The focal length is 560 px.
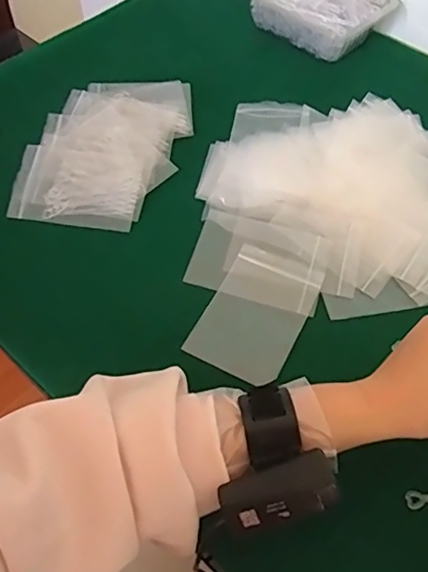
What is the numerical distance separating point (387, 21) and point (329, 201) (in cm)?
32.1

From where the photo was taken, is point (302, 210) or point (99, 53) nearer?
point (302, 210)

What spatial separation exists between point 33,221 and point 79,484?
0.976 feet

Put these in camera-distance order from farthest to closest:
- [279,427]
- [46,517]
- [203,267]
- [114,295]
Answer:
[114,295] > [203,267] > [279,427] > [46,517]

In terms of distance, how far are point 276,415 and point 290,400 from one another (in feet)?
0.053

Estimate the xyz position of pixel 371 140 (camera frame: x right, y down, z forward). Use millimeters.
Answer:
(161, -149, 566)

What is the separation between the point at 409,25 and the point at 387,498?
0.567 metres

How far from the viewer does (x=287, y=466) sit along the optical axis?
343 mm

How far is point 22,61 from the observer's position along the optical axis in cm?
60.8

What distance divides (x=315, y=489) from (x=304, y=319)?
18.2cm

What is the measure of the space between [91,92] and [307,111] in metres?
0.238

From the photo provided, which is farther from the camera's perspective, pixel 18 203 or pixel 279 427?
pixel 18 203

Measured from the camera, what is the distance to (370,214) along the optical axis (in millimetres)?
528

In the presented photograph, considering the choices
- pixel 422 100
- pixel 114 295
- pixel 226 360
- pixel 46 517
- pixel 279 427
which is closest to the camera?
pixel 46 517

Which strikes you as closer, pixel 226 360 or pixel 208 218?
pixel 226 360

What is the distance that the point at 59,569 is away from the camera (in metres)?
0.317

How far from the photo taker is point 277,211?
1.744 feet

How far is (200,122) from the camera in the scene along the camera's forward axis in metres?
0.612

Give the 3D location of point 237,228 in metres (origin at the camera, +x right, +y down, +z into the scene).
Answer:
(0.022, -0.055, 0.529)

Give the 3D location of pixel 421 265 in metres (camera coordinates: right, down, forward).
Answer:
(0.188, -0.019, 0.504)

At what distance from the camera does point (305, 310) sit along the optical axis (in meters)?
0.488

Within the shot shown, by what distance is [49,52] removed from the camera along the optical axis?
0.640 metres

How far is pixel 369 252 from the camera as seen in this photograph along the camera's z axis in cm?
51.2
